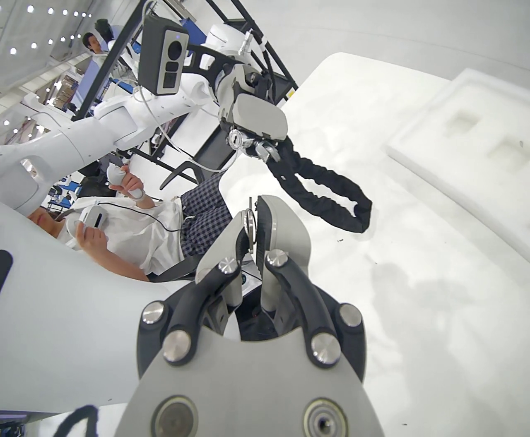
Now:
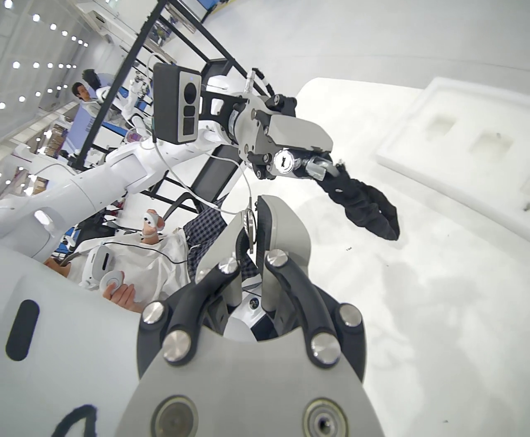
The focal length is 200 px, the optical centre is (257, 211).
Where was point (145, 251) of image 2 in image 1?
[140, 215]
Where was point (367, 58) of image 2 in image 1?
[399, 40]
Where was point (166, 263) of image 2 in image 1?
[159, 230]
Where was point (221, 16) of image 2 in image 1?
out of view
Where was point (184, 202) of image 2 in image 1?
[184, 171]
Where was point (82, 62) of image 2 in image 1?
[98, 11]
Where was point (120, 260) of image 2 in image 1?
[114, 222]
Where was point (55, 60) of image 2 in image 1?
[71, 7]
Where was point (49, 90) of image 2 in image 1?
[62, 39]
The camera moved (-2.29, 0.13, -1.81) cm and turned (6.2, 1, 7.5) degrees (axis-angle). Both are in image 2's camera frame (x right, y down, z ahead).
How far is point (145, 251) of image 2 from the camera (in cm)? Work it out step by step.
Same point in image 1: (140, 215)
Lens distortion: small
Corrected for the turn = (140, 215) rotated by (-6.2, -1, -7.5) degrees = (137, 253)
Disparity in x = 137 - 145 = -8 px, too small to triangulate
Depth ≈ 83.4 cm
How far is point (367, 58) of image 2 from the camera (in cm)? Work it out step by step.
Same point in image 1: (399, 40)
Lens distortion: too large to triangulate
Depth ≈ 124.5 cm
